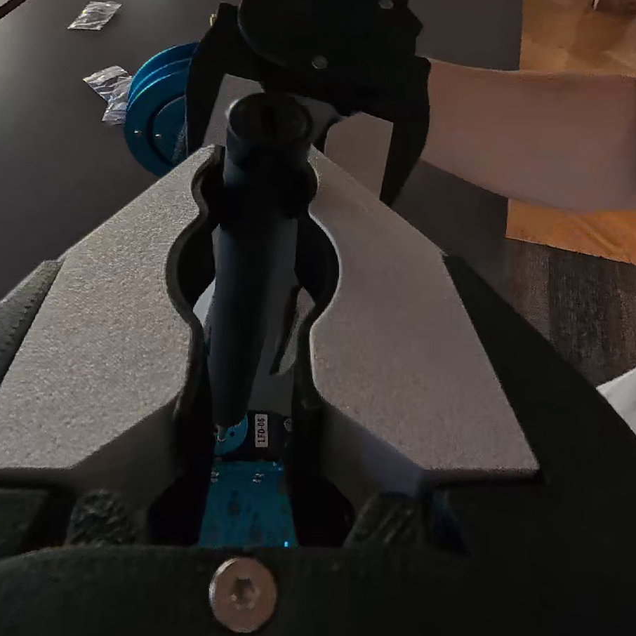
How far away does point 175,205 sit from the point where this was shot?
I'd say 105 millimeters.

How far is point 55,148 from me, looking through this camera?
453 millimeters from the camera.

Which is farther out, the black screwdriver at 247,293 or point 594,127?
Point 594,127 is the farther one.

In this image, which is closer: point 562,40 or point 542,85?
Point 542,85 sits closer.

Is it more than 300 millimeters from the camera to point 215,238? Answer yes or no.
No

depth from camera for point 414,156
The camera is 210 millimeters from point 414,156.

